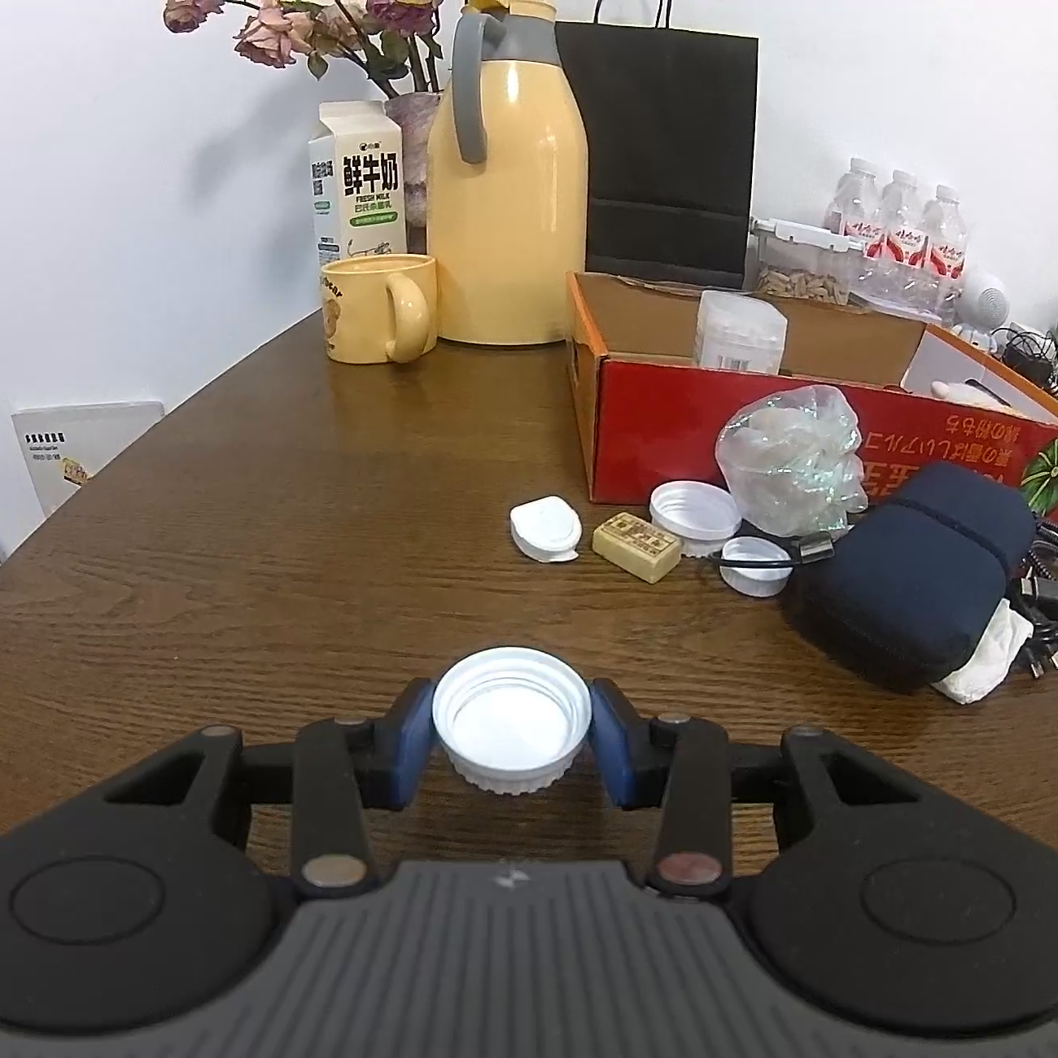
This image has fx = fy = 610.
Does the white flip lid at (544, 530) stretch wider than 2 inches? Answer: No
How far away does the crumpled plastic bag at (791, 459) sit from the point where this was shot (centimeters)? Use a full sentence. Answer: Seen from the camera, the crumpled plastic bag at (791, 459) lies at a depth of 21.0 centimeters.
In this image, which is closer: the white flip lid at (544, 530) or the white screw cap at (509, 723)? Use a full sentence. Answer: Out of the white flip lid at (544, 530) and the white screw cap at (509, 723), closest to the camera is the white screw cap.
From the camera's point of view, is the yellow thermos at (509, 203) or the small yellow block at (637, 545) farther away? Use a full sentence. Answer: In terms of distance to the camera, between the small yellow block at (637, 545) and the yellow thermos at (509, 203) the larger belongs to the yellow thermos.
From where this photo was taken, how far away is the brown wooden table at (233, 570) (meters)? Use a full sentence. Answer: The brown wooden table at (233, 570) lies at roughly 0.240 meters from the camera.
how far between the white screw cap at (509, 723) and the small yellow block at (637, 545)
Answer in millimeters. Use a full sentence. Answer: In the real scene, the white screw cap at (509, 723) and the small yellow block at (637, 545) are separated by 122 millimeters, point to point.
